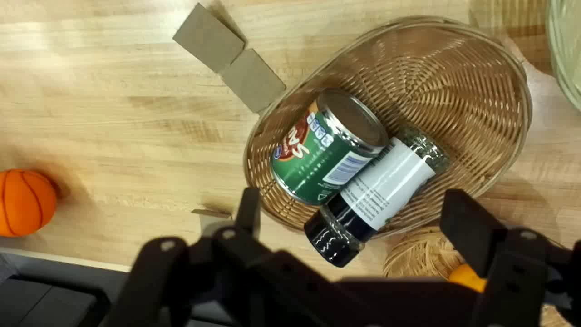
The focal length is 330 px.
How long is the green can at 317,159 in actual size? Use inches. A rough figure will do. Best guess, 4 inches.
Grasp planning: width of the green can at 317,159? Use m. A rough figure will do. That'd be about 0.06 metres.
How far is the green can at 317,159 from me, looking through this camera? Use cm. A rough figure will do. That's 25 centimetres.
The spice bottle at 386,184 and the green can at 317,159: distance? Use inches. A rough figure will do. 2 inches or so.
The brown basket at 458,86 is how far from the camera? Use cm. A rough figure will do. Close to 26 centimetres.
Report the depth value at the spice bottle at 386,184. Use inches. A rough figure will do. Looks like 10 inches.
